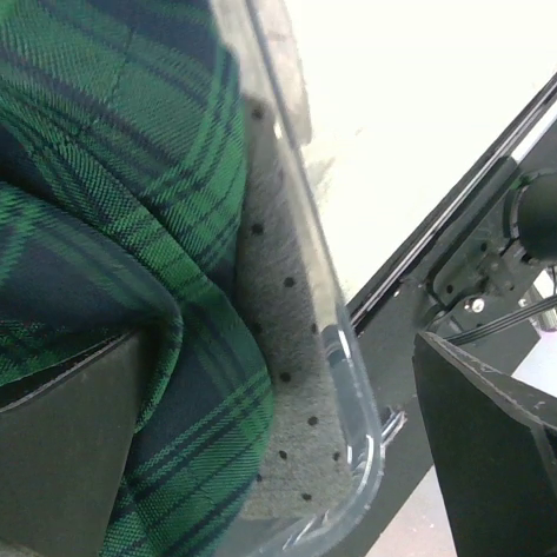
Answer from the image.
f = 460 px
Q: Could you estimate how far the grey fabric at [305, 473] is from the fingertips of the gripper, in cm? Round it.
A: 7 centimetres, roughly.
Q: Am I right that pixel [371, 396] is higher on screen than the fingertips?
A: No.
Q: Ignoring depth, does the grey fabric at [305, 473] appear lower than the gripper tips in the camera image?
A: Yes.
